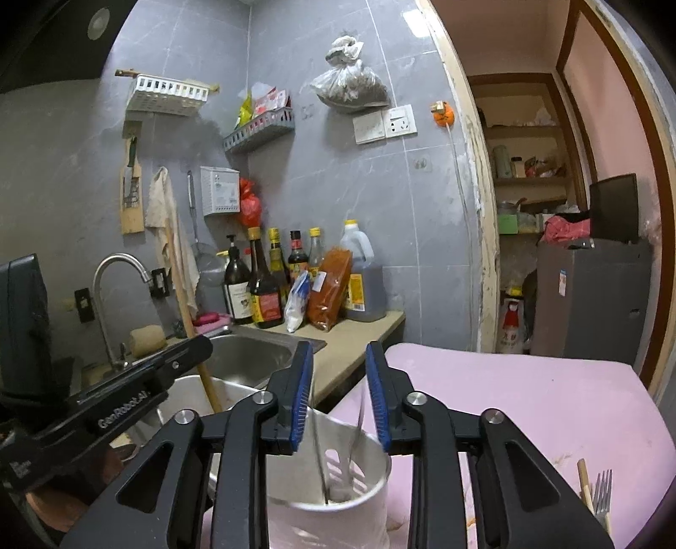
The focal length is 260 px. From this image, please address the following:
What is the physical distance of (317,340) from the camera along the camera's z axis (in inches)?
21.71

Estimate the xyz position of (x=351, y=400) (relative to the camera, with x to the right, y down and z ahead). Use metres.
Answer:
(0.022, 0.164, 0.333)

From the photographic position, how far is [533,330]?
1150 millimetres

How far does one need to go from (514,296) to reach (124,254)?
1.906 meters

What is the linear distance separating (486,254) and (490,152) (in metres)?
1.462

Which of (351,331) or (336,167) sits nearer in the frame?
(351,331)

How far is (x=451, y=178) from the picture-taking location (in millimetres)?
548

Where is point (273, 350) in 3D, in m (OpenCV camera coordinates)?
(-0.144, 0.159, 0.578)

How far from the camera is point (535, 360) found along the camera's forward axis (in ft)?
1.017

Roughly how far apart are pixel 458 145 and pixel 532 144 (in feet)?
4.980

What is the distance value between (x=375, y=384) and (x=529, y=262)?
6.302 feet

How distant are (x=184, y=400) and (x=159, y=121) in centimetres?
82.6

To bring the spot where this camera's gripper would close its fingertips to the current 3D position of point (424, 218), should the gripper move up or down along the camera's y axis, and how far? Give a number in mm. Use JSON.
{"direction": "up", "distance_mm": 193}

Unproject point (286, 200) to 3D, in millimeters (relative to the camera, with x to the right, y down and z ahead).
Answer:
(-162, -269, 819)

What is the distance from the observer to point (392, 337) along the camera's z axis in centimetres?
71.5

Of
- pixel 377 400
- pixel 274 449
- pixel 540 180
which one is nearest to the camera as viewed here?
pixel 274 449

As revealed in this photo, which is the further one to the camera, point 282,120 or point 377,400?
point 282,120

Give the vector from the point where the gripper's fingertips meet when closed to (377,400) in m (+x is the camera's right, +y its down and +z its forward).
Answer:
(0.014, 0.006, -0.043)

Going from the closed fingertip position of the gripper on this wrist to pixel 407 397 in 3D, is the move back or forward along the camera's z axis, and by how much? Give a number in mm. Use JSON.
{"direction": "back", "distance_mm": 51}

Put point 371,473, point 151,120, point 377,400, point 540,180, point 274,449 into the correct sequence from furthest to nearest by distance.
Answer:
point 540,180, point 151,120, point 371,473, point 377,400, point 274,449

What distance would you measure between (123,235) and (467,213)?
88.7 cm

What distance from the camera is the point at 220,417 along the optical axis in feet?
0.237

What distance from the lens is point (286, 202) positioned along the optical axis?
32.35 inches

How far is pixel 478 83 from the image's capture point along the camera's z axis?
4.214 ft

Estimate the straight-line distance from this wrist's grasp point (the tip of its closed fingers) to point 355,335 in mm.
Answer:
444

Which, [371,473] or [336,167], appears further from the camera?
[336,167]

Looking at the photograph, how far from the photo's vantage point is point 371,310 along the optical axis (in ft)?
2.076
